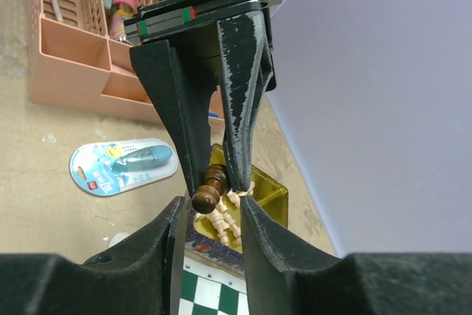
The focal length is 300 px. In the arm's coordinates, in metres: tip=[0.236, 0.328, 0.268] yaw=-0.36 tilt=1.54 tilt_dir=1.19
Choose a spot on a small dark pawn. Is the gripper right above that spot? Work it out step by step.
Small dark pawn: at (213, 189)
Going straight down, the gripper lands at: (212, 201)
Error right in the image ~ -0.006 m
Error up in the image ~ 0.000 m
Image right, in the arm's axes = (cos(yaw), sin(yaw)) = (cos(-0.36), sin(-0.36)) = (0.936, -0.352)
Image up, in the arm's axes = (-sin(yaw), cos(yaw)) = (0.352, 0.936)
Move = error right * image right + error up * image up = -0.006 * (0.936, -0.352) + 0.000 * (0.352, 0.936) = (-0.006, 0.002) m
Goal = tip + move = (0.236, 0.328) + (-0.006, 0.002) = (0.230, 0.330) m
Distance to move = sqrt((-0.006)**2 + 0.002**2) = 0.006 m
Lined up (within 0.02 m)? 0.006 < 0.02, so yes
